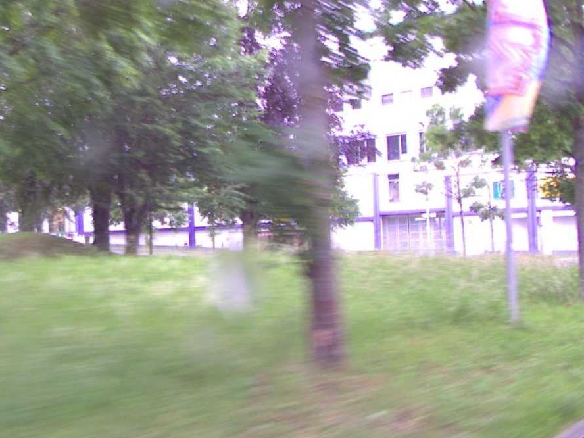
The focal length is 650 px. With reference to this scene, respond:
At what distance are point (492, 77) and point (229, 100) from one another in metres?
5.28

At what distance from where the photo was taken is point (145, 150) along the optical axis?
85.2 feet

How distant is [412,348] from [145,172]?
1978 centimetres

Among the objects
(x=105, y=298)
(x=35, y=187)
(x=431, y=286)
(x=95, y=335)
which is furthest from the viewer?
(x=35, y=187)

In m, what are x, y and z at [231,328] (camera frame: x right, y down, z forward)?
(-0.71, 1.24, 7.68)

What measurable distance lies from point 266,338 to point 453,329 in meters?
3.30

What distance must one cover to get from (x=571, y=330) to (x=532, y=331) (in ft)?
3.64

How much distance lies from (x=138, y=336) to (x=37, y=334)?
1.15 metres

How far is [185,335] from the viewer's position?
6856 millimetres

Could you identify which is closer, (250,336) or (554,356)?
(250,336)

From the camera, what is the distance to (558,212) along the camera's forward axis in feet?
214

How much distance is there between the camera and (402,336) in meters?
8.61

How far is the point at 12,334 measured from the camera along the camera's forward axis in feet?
21.6

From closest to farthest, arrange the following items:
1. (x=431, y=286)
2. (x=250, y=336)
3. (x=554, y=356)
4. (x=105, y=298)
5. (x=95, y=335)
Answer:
(x=95, y=335), (x=250, y=336), (x=554, y=356), (x=105, y=298), (x=431, y=286)

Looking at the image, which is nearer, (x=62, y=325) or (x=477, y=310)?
(x=62, y=325)

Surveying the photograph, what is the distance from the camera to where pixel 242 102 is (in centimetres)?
600

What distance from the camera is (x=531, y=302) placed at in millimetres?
12658

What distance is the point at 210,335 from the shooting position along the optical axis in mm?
6924

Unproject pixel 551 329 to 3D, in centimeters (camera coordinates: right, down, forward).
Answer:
(349, 148, 1002)

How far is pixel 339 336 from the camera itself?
22.5 ft

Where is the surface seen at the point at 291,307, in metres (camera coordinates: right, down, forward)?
(-0.03, 0.91, 7.11)

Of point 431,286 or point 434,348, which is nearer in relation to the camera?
point 434,348

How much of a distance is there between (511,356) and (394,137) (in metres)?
65.0
